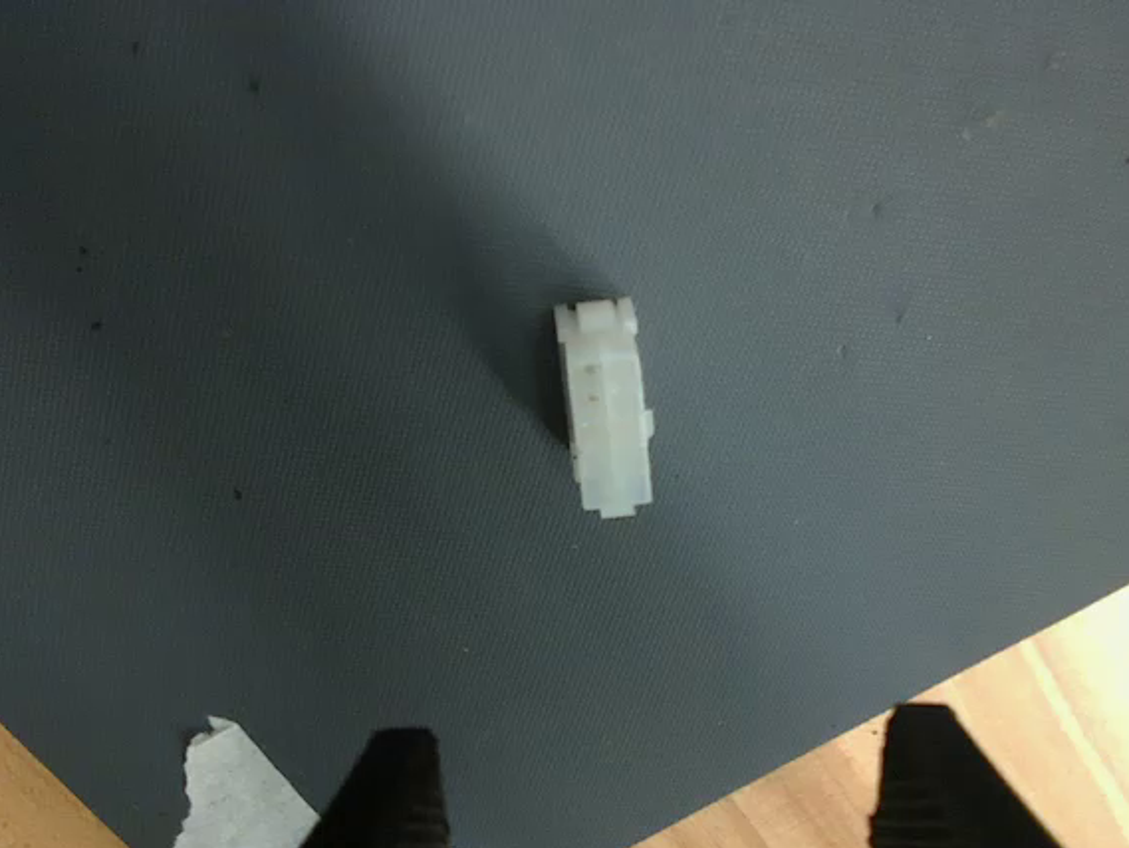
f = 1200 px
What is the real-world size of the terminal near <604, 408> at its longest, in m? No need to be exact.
0.03m.
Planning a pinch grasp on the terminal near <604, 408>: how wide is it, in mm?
Best guess: 12mm.
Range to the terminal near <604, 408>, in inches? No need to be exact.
Estimated at 7in.
